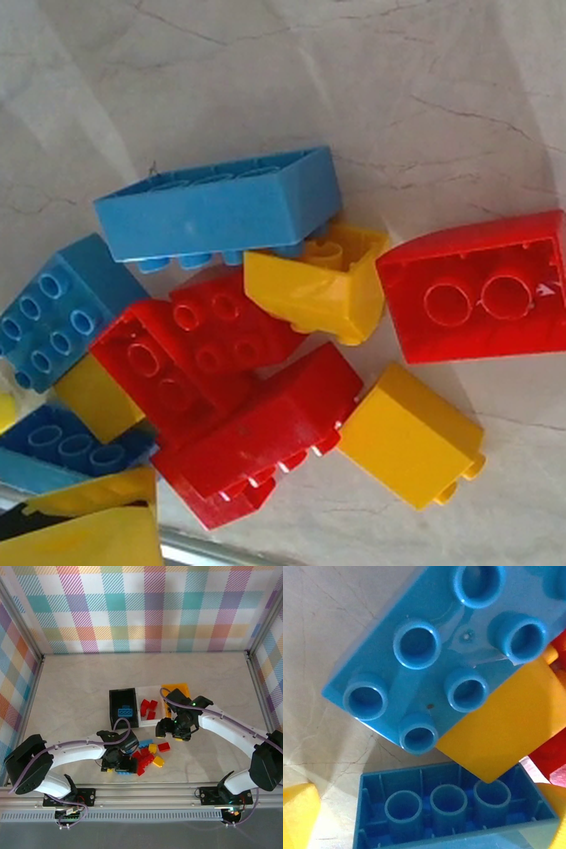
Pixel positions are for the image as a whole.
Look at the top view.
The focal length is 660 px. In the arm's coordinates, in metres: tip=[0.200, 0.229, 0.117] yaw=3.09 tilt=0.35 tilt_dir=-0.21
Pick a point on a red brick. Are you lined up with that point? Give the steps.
Red brick: at (486, 287)
Where the gripper would land: (504, 303)
Error right in the image ≈ -0.004 m
Error up in the image ≈ 0.004 m
Image right, in the arm's axes = (cos(yaw), sin(yaw)) = (cos(3.09), sin(3.09)) = (-0.999, 0.052)
Image up, in the arm's axes = (-sin(yaw), cos(yaw)) = (-0.052, -0.999)
Move = error right × image right + error up × image up = -0.004 × (-0.999, 0.052) + 0.004 × (-0.052, -0.999) = (0.004, -0.004) m
Target = tip + move = (0.200, 0.229) + (0.004, -0.004) = (0.204, 0.225) m
Length of the move = √(0.004² + (-0.004)²) = 0.006 m
Lined up (within 0.02 m)? 0.006 < 0.02, so yes
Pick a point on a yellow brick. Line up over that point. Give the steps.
Yellow brick: at (411, 431)
Where the gripper would land: (504, 303)
Error right in the image ≈ -0.027 m
Error up in the image ≈ -0.050 m
Image right, in the arm's axes = (cos(yaw), sin(yaw)) = (cos(3.09), sin(3.09)) = (-0.999, 0.052)
Image up, in the arm's axes = (-sin(yaw), cos(yaw)) = (-0.052, -0.999)
Move = error right × image right + error up × image up = -0.027 × (-0.999, 0.052) + (-0.050) × (-0.052, -0.999) = (0.030, 0.049) m
Target = tip + move = (0.200, 0.229) + (0.030, 0.049) = (0.230, 0.278) m
Length of the move = √(0.030² + 0.049²) = 0.057 m
Lined up already (within 0.02 m)? 0.057 ≥ 0.02, so no
